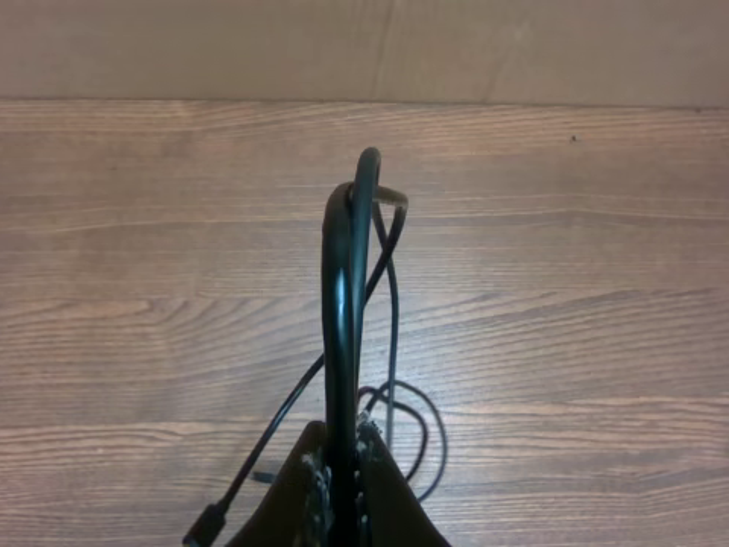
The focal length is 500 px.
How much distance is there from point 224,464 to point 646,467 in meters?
0.422

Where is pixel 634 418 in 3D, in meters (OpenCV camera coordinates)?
(0.283, 0.152, 0.523)

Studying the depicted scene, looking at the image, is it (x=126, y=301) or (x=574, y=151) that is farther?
(x=574, y=151)

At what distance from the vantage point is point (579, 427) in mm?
513

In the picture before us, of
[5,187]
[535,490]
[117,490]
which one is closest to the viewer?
[117,490]

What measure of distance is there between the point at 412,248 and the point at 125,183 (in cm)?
33.3

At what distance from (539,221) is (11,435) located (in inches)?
23.53

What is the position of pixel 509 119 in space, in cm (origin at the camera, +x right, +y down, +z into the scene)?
(18.6, -19.9, 64.1)

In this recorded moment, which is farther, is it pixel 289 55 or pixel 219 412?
pixel 289 55

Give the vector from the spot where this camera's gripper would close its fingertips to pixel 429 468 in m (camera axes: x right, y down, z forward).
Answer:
(0.067, 0.156, 0.387)

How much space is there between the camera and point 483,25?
1.731 feet

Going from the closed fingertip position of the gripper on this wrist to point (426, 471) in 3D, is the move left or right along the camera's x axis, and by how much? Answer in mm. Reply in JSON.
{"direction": "right", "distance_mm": 63}

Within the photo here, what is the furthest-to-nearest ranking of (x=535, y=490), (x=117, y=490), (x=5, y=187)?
(x=5, y=187) > (x=535, y=490) > (x=117, y=490)

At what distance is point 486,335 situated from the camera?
0.536 meters

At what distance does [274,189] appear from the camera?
0.568 m

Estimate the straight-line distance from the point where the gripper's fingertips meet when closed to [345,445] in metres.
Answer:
0.012

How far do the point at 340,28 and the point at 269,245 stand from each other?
24.2cm

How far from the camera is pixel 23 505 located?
16.91 inches

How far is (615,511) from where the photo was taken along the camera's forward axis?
0.489 metres

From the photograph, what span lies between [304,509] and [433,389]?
46.3cm

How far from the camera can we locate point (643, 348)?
55.1 centimetres

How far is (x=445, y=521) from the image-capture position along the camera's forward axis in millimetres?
467

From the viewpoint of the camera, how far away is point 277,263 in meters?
0.537

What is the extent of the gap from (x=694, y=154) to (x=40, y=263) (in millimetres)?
801

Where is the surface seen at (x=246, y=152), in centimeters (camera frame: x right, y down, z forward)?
(-13.9, -14.3, 57.9)

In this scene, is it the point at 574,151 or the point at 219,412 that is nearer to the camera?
the point at 219,412

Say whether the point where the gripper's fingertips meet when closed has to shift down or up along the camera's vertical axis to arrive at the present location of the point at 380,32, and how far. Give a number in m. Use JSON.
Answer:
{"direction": "up", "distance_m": 0.292}
